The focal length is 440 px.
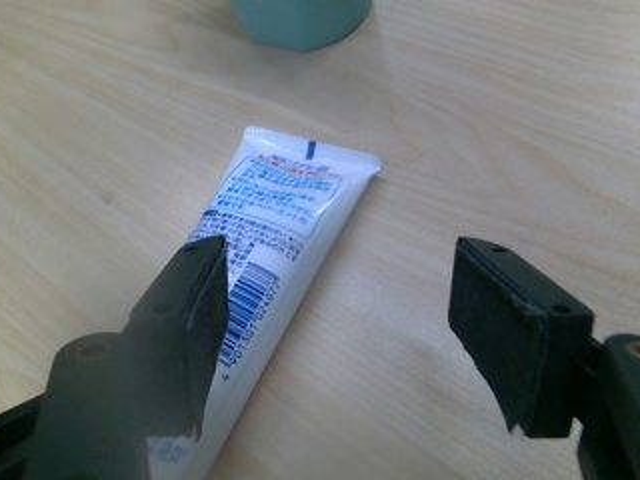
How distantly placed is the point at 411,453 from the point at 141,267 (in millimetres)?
122

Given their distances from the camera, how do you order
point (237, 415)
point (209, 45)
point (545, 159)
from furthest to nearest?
point (209, 45) > point (545, 159) > point (237, 415)

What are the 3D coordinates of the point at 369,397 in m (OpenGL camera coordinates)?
(0.016, -0.051, -0.143)

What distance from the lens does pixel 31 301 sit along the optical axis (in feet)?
0.573

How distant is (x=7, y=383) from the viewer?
6.29 inches

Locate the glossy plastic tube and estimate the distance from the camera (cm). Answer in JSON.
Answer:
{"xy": [279, 241], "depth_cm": 14.7}

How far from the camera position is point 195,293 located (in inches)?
3.03

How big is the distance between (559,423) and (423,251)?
92mm

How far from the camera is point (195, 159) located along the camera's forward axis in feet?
0.643

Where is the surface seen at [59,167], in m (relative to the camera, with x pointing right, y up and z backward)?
(-0.127, 0.036, -0.206)

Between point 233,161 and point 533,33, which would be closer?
point 233,161

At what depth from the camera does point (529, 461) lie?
0.425 ft

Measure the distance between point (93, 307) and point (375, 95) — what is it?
0.151 meters

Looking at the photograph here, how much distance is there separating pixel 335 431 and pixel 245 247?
0.066 meters

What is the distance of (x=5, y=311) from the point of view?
0.571 feet

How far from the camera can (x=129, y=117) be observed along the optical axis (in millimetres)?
214

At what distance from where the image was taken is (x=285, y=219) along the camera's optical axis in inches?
5.98

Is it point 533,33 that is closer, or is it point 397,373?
point 397,373
